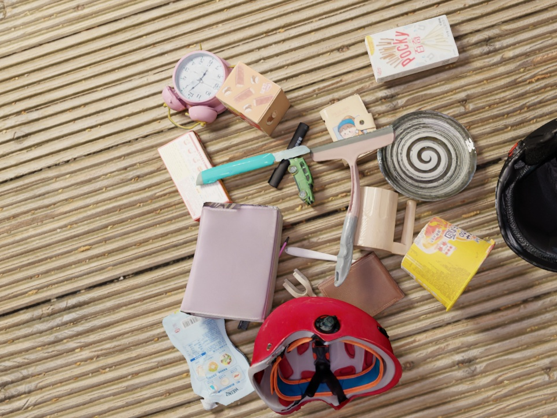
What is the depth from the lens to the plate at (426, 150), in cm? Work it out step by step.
Opposite edges: (377, 155), (476, 155)
Real size across the view ≈ 18.0 cm
Size in pixels = 476 - 377 = 99 px
Focal length ≈ 530 px
Depth = focal length * real size / size in pixels = 530 * 18.0 / 99 = 96.4 cm
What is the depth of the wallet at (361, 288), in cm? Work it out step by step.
Opposite edges: (322, 296), (379, 259)
Real size across the view ≈ 11.9 cm
Size in pixels = sqrt((379 - 322)^2 + (296 - 259)^2) = 68 px
Depth = focal length * real size / size in pixels = 530 * 11.9 / 68 = 92.8 cm
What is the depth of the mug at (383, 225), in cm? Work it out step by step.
Opposite edges: (390, 189), (382, 253)
Real size across the view ≈ 11.4 cm
Size in pixels = sqrt((390 - 382)^2 + (253 - 189)^2) = 64 px
Depth = focal length * real size / size in pixels = 530 * 11.4 / 64 = 94.4 cm
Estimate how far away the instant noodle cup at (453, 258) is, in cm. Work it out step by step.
Opposite edges: (493, 240), (445, 308)
Real size across the view ≈ 14.1 cm
Size in pixels = sqrt((493 - 445)^2 + (308 - 240)^2) = 83 px
Depth = focal length * real size / size in pixels = 530 * 14.1 / 83 = 90.0 cm
